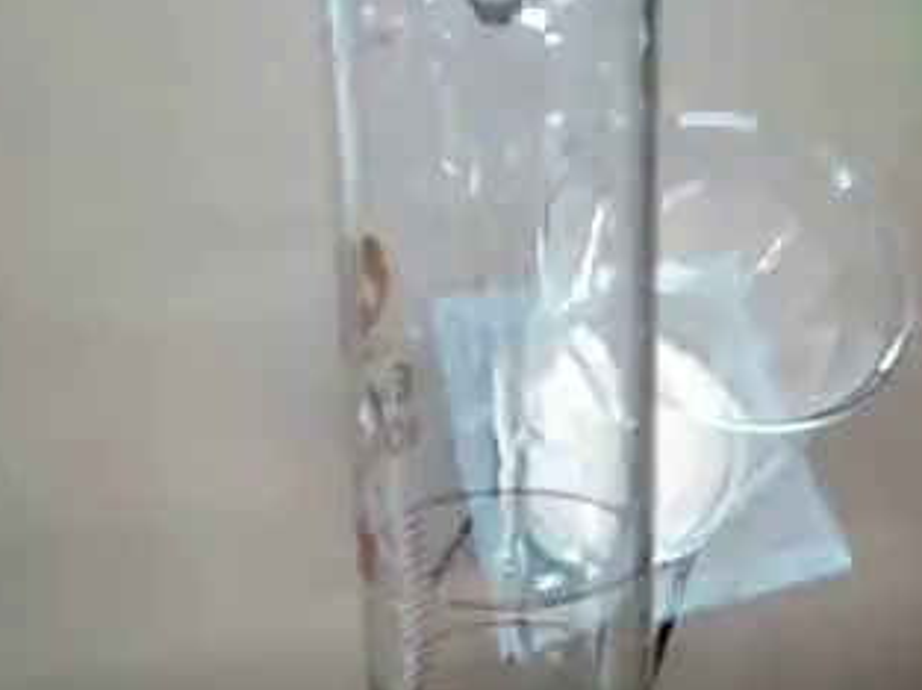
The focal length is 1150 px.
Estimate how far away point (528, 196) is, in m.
0.111
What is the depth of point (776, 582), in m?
0.388
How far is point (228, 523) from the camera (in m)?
0.483
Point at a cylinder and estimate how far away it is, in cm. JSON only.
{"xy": [490, 4], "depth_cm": 10.4}
